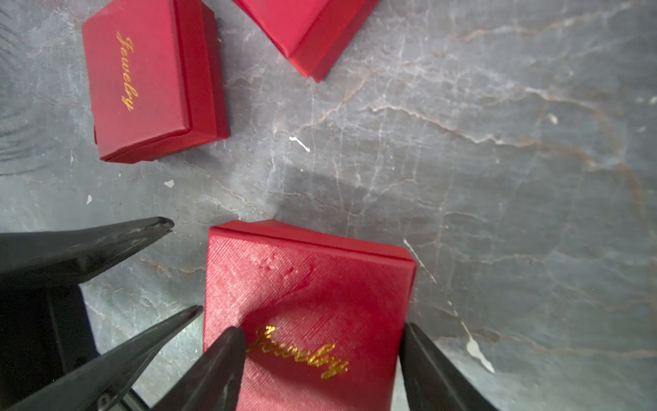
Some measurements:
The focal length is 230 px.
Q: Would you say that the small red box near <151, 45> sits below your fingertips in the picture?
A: no
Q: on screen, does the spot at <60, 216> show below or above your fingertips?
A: above
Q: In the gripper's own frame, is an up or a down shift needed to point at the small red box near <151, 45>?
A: up
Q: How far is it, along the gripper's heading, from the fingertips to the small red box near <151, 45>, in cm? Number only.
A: 9
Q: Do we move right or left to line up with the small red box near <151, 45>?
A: left
